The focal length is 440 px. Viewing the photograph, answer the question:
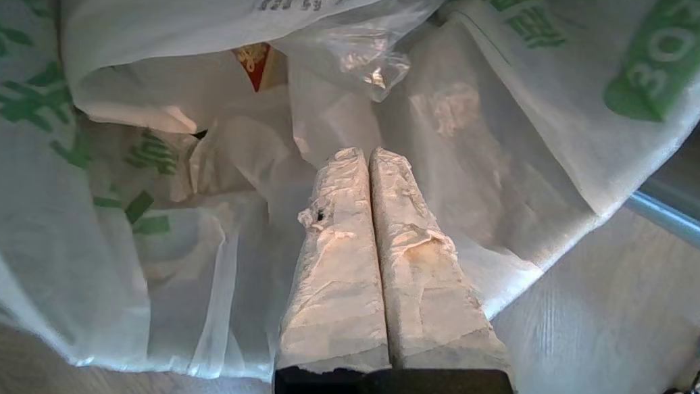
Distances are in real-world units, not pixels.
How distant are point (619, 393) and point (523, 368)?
30.9 cm

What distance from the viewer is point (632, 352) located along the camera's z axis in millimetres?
827

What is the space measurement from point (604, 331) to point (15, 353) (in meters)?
0.855

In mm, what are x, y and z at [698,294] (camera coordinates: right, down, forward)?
(614, 173, 794)

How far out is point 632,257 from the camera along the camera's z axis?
681mm

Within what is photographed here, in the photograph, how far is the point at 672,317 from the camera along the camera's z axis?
809mm

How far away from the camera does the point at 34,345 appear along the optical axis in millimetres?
452

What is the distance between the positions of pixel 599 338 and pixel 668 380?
315 mm

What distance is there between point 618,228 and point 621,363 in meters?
0.354

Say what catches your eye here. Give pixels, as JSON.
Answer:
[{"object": "trash bag", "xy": [17, 166]}]

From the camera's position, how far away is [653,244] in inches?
26.85

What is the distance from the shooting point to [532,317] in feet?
2.239

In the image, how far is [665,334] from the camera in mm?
832

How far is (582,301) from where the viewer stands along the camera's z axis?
0.698 metres

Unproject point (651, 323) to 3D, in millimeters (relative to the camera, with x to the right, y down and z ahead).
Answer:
(533, 224, 796)
